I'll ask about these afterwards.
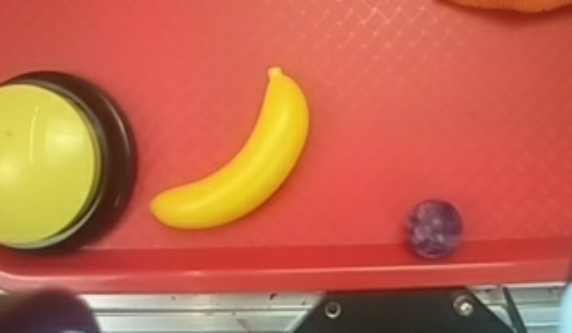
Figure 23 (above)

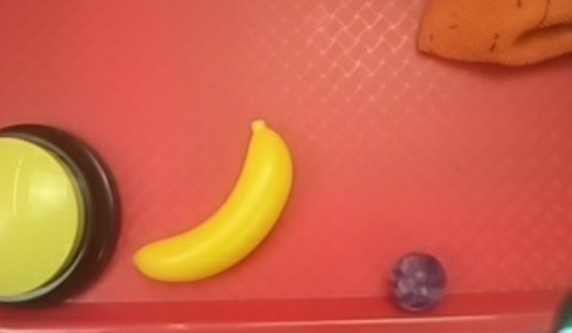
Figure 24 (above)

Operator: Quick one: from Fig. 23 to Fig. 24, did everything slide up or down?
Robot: Down.
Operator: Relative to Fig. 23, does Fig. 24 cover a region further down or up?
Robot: Up.
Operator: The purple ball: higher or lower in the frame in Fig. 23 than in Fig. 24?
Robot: Higher.
